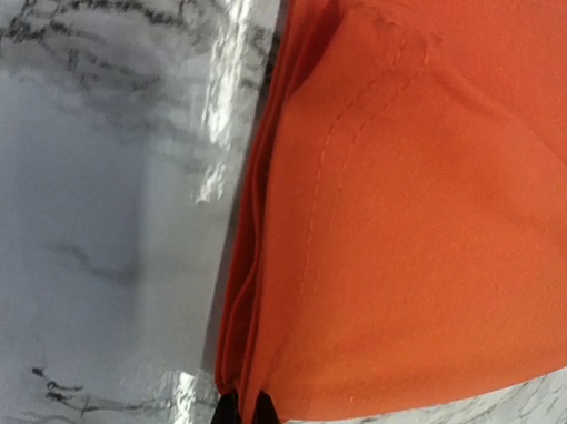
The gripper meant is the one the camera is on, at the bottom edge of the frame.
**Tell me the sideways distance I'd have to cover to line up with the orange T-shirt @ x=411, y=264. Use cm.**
4.6 centimeters to the right

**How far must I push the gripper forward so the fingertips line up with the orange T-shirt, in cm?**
roughly 2.0 centimeters

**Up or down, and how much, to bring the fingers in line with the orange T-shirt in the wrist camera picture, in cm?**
3.5 centimeters up

